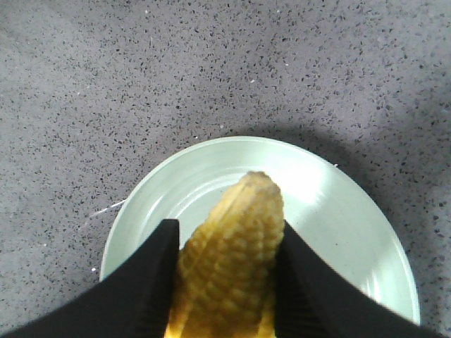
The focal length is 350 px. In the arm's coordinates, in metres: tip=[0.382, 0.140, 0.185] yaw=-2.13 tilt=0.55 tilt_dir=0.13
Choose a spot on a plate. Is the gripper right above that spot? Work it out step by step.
Plate: pixel (329, 210)
Where the gripper would land: (225, 244)
Gap right in the picture ≈ 0.028 m
Gap up in the picture ≈ 0.004 m
Picture right, in the arm's axes = (cos(yaw), sin(yaw)) = (cos(-2.13), sin(-2.13)) = (-0.531, -0.848)
Picture up, in the arm's axes = (-sin(yaw), cos(yaw)) = (0.848, -0.531)
Move = gap right * picture right + gap up * picture up = 0.028 * (-0.531, -0.848) + 0.004 * (0.848, -0.531) = (-0.011, -0.026) m
New position = tip + move = (0.382, 0.140) + (-0.011, -0.026) = (0.371, 0.114) m
Length of the move = sqrt((-0.011)^2 + (-0.026)^2) = 0.028 m
Lined up (within 0.02 m)? 0.028 >= 0.02, so no
